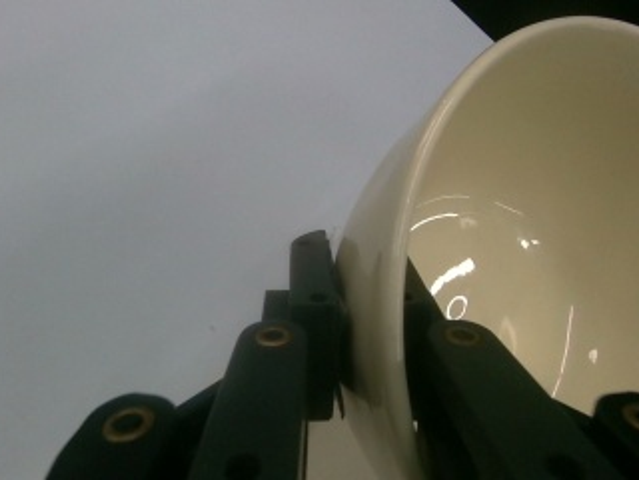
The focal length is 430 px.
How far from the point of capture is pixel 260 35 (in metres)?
0.262

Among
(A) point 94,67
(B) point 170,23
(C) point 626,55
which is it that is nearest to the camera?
(C) point 626,55

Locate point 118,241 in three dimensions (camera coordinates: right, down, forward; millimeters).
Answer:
(-82, 0, 172)

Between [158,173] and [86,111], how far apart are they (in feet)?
0.142

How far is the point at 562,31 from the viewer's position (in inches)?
3.40

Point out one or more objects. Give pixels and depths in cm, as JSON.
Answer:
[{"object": "bowl", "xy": [568, 249], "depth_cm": 13.0}]

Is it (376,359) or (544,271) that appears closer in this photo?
(376,359)

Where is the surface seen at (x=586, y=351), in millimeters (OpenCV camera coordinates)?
(76, 32, 127)

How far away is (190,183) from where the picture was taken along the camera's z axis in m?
0.197

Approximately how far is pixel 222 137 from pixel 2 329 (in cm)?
12.6

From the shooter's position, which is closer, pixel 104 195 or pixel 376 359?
pixel 376 359

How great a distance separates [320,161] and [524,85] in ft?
0.474

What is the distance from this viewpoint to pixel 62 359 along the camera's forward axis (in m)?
0.146

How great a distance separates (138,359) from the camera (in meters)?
0.156

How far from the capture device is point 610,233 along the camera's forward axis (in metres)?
0.121

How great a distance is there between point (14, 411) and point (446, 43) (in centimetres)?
36.4

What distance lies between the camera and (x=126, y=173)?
7.32 inches

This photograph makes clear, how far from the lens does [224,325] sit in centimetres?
17.5
